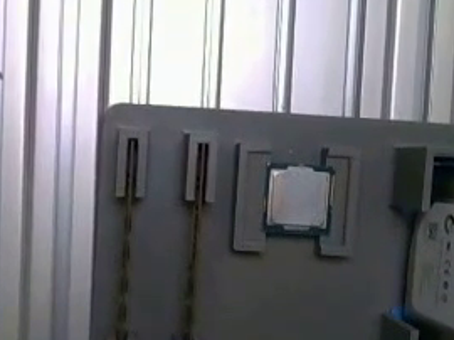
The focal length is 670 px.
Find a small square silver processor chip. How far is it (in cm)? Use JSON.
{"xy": [300, 189], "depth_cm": 35.1}
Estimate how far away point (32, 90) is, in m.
0.363
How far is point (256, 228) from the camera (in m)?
0.354
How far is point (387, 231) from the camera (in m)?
0.365
